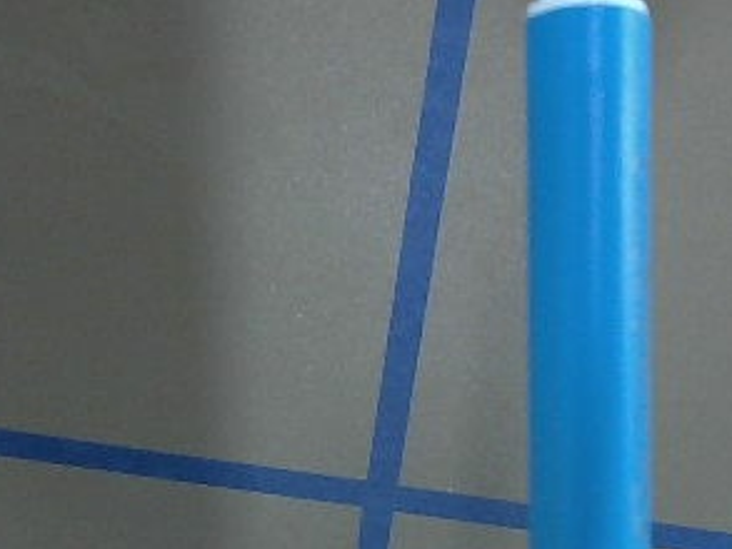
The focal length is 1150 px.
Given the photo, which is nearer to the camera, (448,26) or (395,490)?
(448,26)

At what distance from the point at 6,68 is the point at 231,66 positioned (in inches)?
2.43

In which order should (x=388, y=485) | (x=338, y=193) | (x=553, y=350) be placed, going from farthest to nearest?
(x=388, y=485), (x=338, y=193), (x=553, y=350)

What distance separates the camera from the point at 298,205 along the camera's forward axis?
0.332 m

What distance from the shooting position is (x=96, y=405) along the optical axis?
0.365 meters

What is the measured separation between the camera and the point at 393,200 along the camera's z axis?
328mm

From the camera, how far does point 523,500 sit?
0.362 m

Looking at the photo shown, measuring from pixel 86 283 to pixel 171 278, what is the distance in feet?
0.083

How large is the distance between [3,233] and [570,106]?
0.260m

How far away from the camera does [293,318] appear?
346mm

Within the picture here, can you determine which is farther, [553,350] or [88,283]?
[88,283]

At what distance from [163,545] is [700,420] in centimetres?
17.7

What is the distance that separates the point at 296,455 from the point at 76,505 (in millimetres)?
74

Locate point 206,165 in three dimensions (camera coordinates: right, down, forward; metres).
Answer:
(-0.044, -0.031, 0.330)

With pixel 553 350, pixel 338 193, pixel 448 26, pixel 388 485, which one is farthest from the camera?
pixel 388 485

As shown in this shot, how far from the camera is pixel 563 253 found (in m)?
0.120

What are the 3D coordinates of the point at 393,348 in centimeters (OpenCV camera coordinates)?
(0.8, 2.2, 34.6)

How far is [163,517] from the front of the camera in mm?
379

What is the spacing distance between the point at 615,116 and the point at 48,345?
0.272 m

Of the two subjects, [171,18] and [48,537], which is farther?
[48,537]

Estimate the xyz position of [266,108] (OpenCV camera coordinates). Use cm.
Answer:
(-2.7, -4.6, 32.2)

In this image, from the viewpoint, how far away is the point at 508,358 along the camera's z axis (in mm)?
343

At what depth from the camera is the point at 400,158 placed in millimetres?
323
